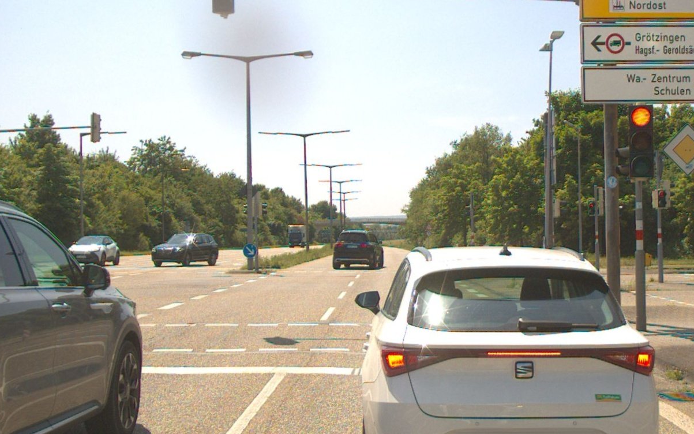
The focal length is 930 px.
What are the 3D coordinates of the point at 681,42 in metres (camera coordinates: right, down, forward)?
(6.14, -3.05, 16.75)

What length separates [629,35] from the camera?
1671 cm

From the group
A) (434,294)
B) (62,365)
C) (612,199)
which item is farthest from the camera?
(612,199)

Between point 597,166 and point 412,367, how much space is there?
5576 centimetres

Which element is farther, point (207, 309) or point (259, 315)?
point (207, 309)

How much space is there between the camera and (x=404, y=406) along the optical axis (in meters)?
4.79

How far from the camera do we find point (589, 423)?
459cm

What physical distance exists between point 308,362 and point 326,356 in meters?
0.68

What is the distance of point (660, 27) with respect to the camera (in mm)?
16717

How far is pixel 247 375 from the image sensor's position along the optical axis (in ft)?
34.1

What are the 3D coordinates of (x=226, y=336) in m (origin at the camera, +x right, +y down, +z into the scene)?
(-1.85, 1.76, 14.49)

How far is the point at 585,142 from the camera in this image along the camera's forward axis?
195 feet

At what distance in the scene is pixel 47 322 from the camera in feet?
18.2

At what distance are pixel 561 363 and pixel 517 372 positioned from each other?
23 centimetres

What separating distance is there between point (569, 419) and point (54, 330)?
2942 mm

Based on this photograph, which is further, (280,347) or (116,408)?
(280,347)

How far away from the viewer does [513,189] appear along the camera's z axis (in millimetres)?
64181

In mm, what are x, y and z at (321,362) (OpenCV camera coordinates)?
(-320, 1708, 11488)

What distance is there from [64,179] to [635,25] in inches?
2564

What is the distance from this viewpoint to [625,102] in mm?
16674

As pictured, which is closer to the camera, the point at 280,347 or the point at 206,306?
the point at 280,347

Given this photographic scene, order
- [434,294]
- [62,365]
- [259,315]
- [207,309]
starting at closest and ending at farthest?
[434,294]
[62,365]
[259,315]
[207,309]

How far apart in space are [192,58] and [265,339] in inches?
1126
